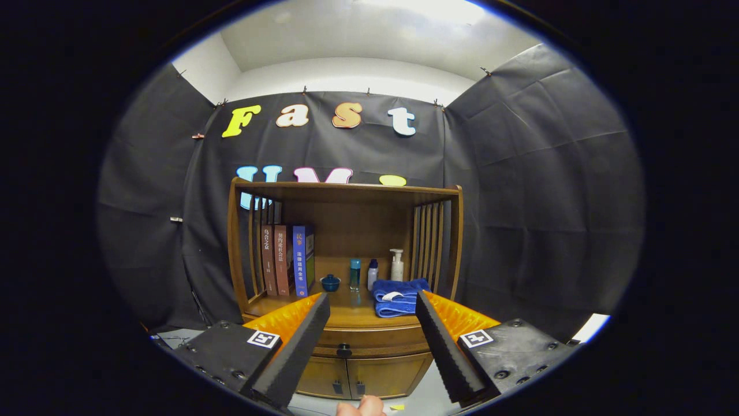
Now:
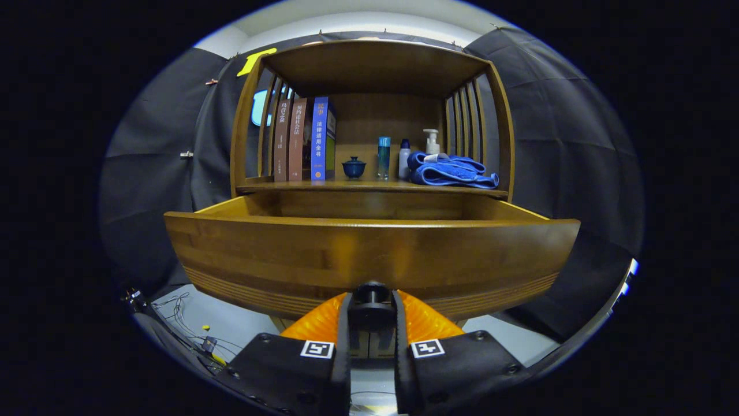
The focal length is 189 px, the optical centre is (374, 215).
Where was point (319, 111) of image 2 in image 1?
[298, 241]
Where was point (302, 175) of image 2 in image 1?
[289, 291]
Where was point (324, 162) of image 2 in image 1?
[305, 283]
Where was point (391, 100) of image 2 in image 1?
[364, 211]
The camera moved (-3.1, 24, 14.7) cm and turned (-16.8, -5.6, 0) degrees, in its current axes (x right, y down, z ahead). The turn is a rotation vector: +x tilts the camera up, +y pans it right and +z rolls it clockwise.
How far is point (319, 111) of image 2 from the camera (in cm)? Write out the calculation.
Match in image 1: (298, 241)
Lens distortion: too large to triangulate
Depth ≈ 40.9 cm
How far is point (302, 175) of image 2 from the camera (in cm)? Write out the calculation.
Match in image 1: (289, 291)
Lens distortion: too large to triangulate
Depth ≈ 46.6 cm
